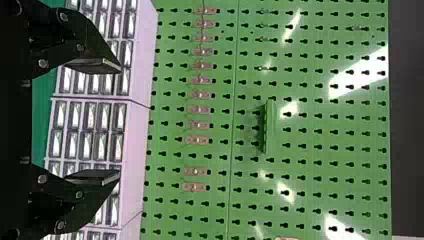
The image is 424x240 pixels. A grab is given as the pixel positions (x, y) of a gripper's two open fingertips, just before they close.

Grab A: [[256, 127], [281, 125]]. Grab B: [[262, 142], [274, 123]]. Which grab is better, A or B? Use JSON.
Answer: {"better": "A", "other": "finger_hits_object"}

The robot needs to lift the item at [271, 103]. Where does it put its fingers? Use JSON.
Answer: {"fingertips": [[260, 128], [277, 129]]}

